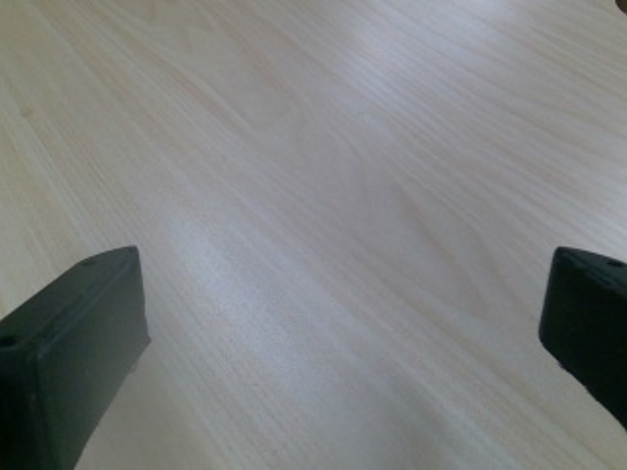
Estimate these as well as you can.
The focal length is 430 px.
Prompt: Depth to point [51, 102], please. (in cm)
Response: 20.3 centimetres

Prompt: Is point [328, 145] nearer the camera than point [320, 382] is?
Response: No

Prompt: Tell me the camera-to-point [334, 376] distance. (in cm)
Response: 14.2 centimetres

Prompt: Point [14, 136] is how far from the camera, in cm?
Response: 18.9 centimetres

